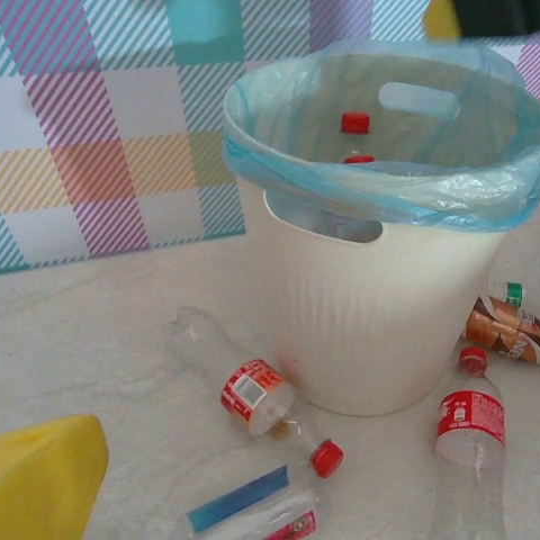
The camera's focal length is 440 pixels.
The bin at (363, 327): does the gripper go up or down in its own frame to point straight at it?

In the gripper's frame, pointing straight at the bin at (363, 327) requires the gripper to move down.

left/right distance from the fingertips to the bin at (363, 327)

3.3 cm right to line up with the bin at (363, 327).

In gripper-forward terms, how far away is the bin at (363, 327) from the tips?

23.9 cm.

